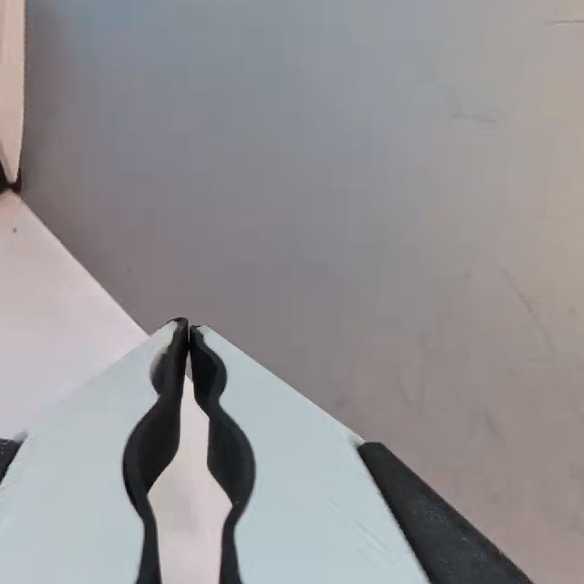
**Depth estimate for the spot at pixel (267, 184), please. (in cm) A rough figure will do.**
about 20 centimetres

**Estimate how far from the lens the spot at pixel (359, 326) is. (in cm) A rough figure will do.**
about 19 centimetres

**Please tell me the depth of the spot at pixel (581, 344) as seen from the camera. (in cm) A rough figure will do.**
about 20 centimetres

